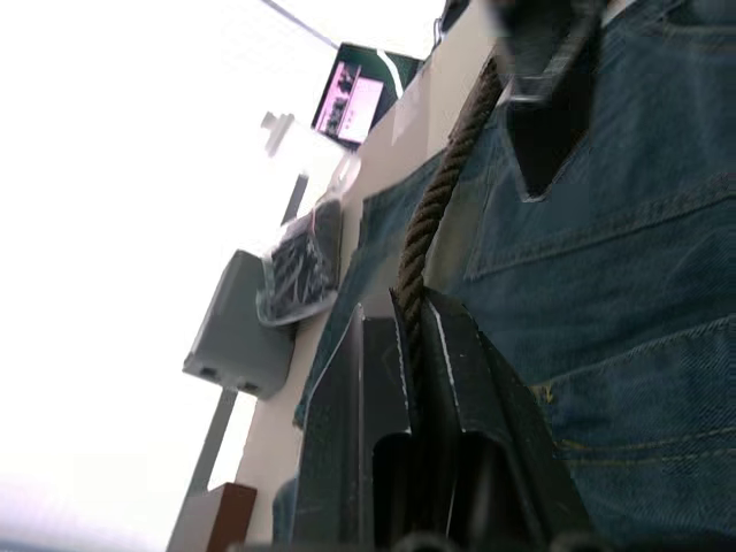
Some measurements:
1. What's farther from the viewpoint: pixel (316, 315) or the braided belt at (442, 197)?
pixel (316, 315)
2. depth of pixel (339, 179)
68.5 cm
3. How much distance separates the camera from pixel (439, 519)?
6.5 cm
